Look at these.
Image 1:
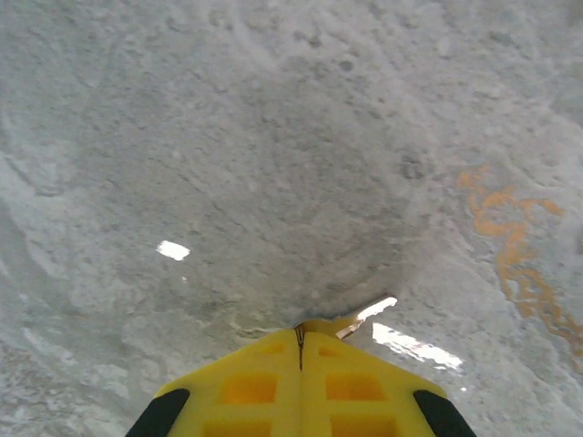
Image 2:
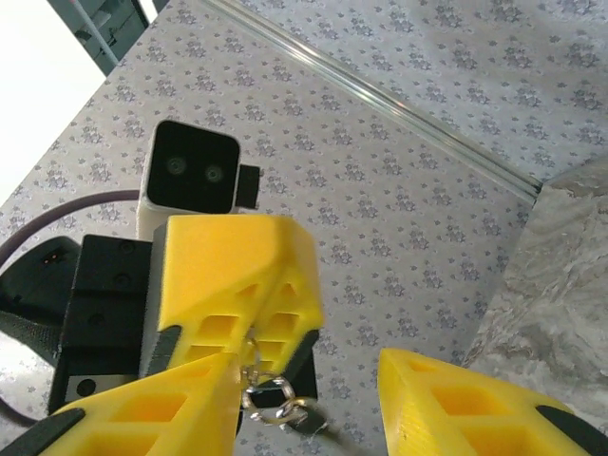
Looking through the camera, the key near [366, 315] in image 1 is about 9.4 cm away.
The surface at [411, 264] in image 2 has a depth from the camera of 77.6 cm.
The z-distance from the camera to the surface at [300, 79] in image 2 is 82.5 cm.
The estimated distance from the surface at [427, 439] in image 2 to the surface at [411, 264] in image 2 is 74.5 cm.
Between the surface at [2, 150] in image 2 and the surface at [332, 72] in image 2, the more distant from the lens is the surface at [2, 150] in image 2.
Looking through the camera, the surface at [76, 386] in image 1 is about 10.3 cm away.
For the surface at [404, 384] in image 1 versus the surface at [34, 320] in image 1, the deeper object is the surface at [34, 320] in image 1.
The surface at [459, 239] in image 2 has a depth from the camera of 79.6 cm.
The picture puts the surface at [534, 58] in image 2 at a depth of 54.9 cm.
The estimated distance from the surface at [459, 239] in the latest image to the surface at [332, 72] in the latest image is 45.8 cm.
